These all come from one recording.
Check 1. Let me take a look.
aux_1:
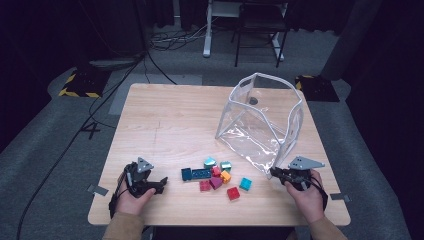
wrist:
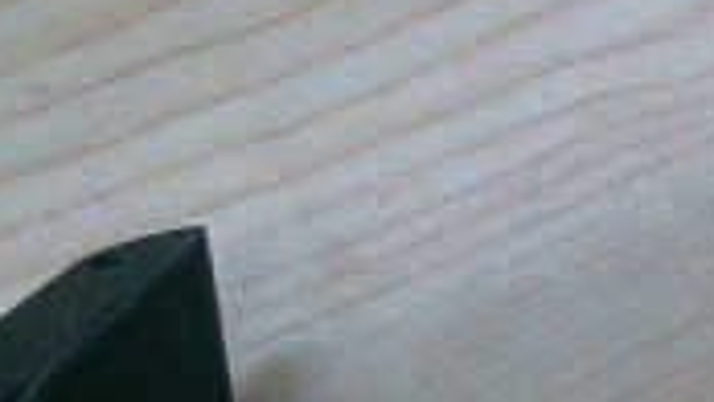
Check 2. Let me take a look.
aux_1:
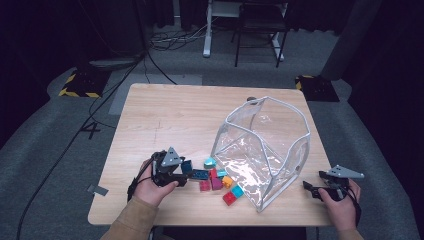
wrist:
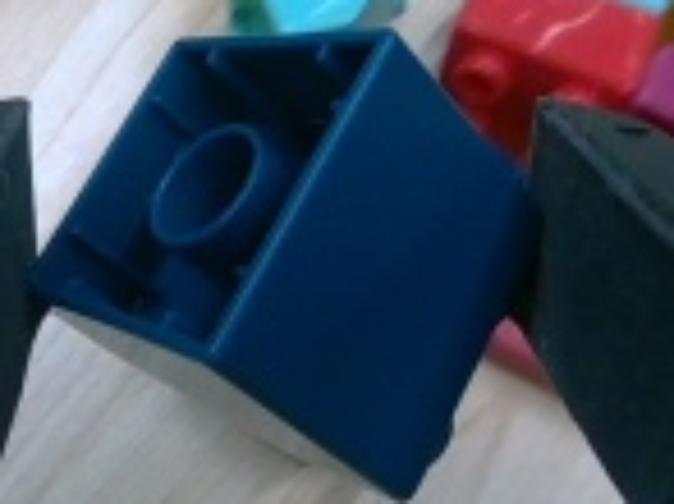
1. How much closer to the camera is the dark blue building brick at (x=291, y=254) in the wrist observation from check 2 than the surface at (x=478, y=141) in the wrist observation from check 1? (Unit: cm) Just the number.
2.6
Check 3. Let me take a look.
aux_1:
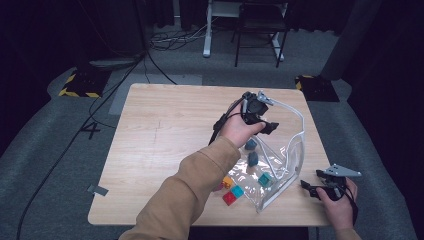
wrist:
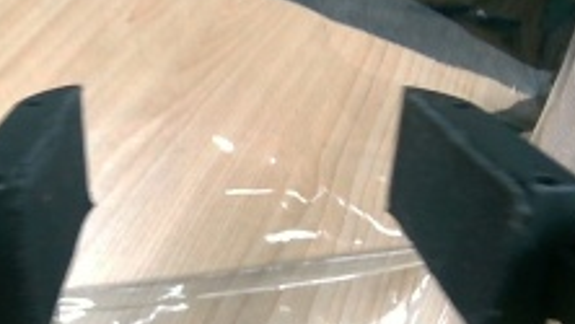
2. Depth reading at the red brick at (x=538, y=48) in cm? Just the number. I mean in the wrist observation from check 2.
17.0
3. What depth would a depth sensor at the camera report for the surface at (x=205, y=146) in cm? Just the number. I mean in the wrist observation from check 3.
33.6
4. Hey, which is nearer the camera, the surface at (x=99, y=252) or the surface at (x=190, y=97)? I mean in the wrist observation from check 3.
surface at (x=99, y=252)
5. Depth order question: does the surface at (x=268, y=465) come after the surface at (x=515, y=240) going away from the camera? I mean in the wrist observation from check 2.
yep
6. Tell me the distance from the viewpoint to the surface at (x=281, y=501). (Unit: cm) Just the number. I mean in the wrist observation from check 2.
16.1
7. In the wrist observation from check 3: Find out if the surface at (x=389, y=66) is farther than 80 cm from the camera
nope
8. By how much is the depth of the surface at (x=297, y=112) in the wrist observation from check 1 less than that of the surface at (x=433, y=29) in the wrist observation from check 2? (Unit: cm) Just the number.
8.7
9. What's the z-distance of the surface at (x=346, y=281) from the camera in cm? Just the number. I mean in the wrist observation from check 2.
9.6
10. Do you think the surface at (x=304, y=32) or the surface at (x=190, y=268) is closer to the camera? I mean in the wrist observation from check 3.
surface at (x=190, y=268)
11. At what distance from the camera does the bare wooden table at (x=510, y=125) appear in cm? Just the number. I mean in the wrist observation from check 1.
11.7
